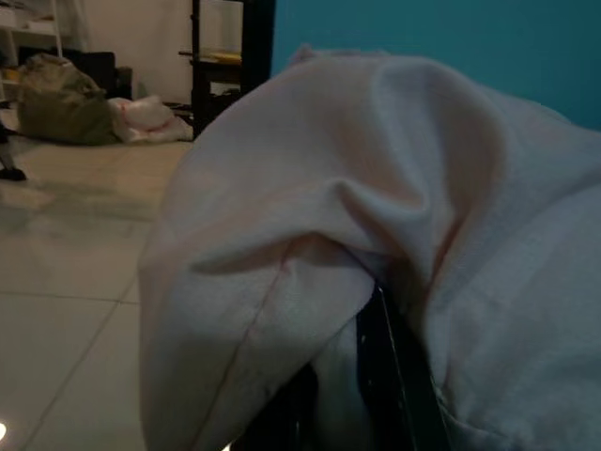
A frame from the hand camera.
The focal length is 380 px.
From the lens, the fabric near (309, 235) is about 8 centimetres away.
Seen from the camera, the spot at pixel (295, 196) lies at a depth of 8 centimetres.
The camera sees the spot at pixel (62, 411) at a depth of 86 centimetres.
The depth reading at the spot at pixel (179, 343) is 7 centimetres.
